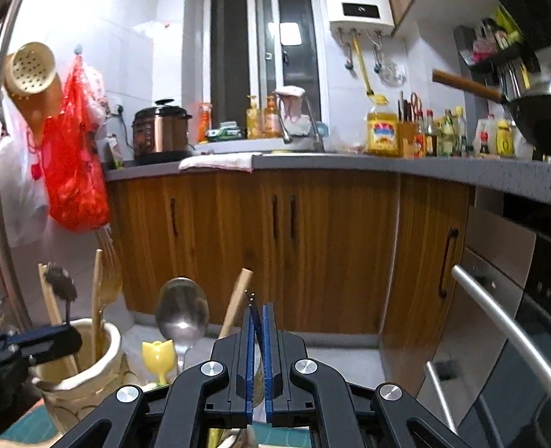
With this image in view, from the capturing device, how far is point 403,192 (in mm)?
831

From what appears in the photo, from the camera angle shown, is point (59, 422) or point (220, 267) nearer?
point (59, 422)

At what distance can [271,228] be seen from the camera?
0.980 m

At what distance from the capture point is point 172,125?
1.115 m

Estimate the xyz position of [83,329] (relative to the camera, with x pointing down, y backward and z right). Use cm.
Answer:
(8.2, -16.7, -15.4)

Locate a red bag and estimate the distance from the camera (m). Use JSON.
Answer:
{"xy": [74, 168], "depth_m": 0.743}

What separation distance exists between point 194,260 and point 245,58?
129.8 cm

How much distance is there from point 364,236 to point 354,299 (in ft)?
0.823

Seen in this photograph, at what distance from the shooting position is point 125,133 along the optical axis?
116.1 cm

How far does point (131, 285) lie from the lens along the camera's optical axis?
1.151m

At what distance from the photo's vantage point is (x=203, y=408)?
0.062 metres

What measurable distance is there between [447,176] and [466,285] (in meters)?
0.221

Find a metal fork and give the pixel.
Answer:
[251,298]

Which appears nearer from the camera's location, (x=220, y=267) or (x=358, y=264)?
(x=358, y=264)

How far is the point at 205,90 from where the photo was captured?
1.582m

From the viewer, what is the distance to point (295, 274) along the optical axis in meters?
1.005

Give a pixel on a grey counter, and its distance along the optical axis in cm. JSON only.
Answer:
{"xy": [348, 161], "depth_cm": 86.9}

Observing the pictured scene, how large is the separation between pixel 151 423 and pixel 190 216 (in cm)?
100.6

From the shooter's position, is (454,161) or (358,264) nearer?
(454,161)

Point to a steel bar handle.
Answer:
(531, 354)

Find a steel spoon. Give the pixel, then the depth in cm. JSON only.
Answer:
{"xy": [182, 309], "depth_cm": 17.2}

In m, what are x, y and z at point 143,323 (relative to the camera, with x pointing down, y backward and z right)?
(0.502, -1.208, -0.675)
